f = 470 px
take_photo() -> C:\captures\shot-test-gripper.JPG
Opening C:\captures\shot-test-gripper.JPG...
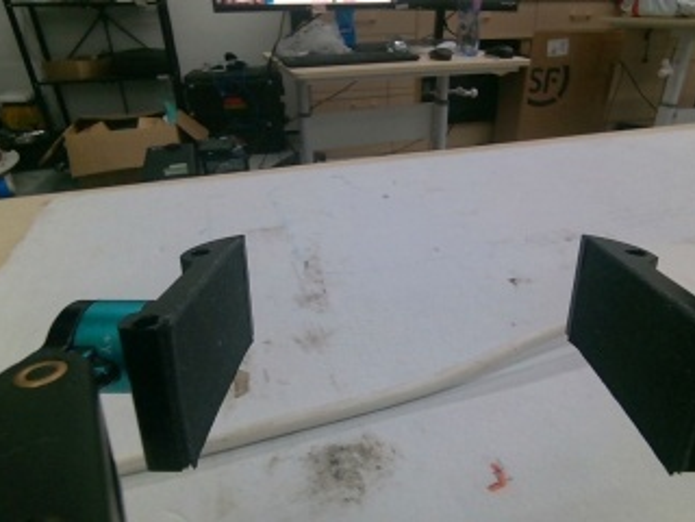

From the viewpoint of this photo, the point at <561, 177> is 0.4 m away.
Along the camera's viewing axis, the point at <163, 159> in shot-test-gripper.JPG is 1.6 m out.
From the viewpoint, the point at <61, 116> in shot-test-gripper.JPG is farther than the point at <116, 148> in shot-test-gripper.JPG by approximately 0.6 m.
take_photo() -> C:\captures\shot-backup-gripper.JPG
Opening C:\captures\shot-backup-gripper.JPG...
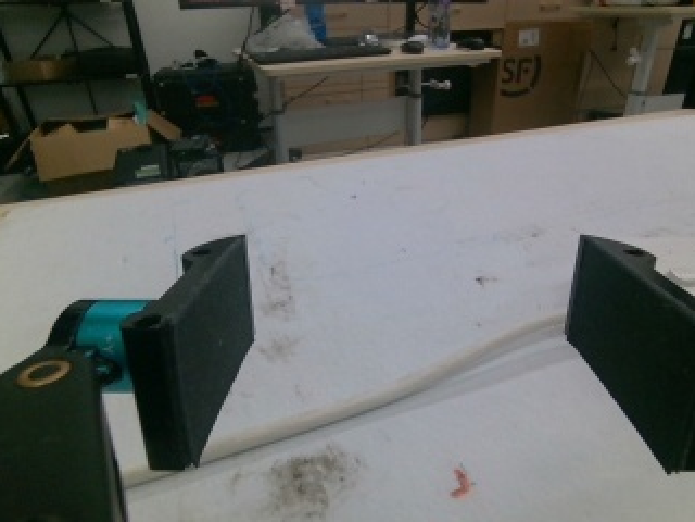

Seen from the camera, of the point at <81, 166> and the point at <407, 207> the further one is the point at <81, 166>.
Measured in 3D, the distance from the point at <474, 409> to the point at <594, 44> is 3.0 m.
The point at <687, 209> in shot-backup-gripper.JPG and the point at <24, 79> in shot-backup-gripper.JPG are 3.2 m apart.
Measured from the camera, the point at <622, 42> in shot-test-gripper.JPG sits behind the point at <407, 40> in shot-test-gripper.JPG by 0.7 m.
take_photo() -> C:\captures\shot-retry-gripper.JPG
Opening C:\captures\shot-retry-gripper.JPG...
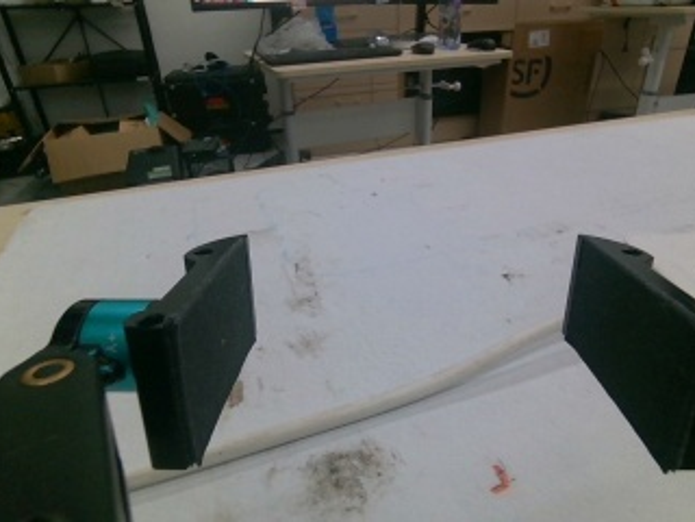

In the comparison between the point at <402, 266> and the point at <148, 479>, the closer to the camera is the point at <148, 479>.
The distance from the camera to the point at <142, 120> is 2.4 m.
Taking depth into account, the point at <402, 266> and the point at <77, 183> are 2.4 m apart.
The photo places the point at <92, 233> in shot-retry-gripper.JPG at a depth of 0.4 m.
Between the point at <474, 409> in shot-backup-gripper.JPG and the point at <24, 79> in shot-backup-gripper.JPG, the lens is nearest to the point at <474, 409> in shot-backup-gripper.JPG.
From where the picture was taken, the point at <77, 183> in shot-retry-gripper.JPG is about 2.2 m away.
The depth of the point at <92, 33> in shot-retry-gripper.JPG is 2.8 m.
